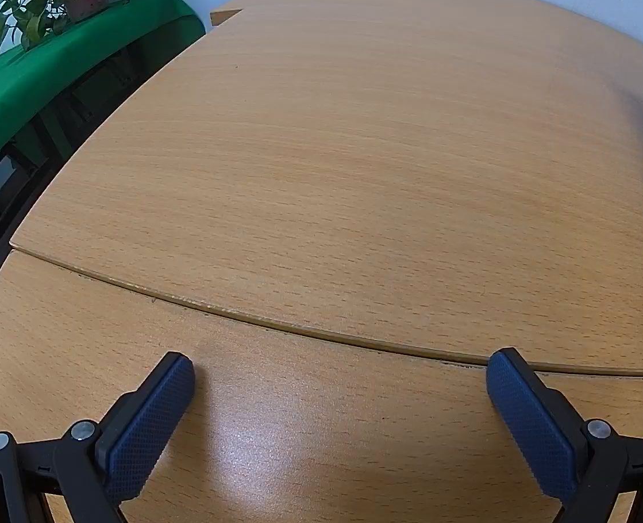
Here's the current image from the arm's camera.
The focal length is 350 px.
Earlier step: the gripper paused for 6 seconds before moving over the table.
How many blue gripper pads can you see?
There are two blue gripper pads.
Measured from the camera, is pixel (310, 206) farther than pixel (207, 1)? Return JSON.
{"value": false}
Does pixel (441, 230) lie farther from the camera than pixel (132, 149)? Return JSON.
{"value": false}
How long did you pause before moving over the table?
I paused for 6 seconds.
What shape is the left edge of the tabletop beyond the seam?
Gently curved
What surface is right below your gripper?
A light brown tabletop with a wood grain is below the gripper.
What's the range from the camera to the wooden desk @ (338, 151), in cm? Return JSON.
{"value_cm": 17.9}
